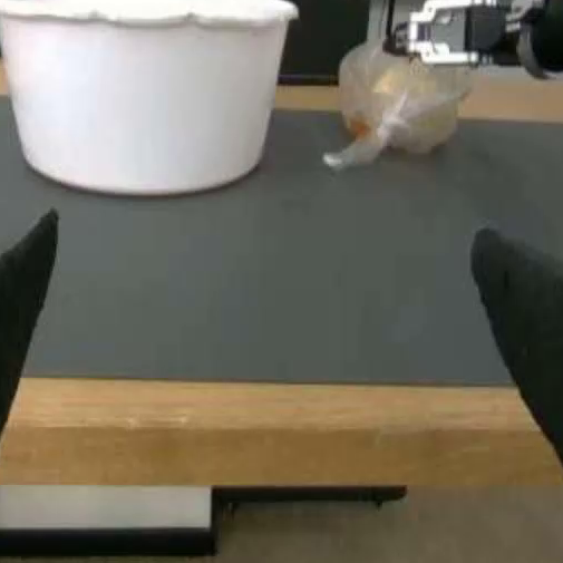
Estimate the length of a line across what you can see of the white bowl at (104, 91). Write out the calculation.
True span ≈ 18.7 cm
Edges: (10, 91), (273, 91)
Span in the image = 273 - 10 = 263 px
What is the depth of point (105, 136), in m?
0.36
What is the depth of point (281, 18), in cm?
37.6
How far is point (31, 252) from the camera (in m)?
0.12
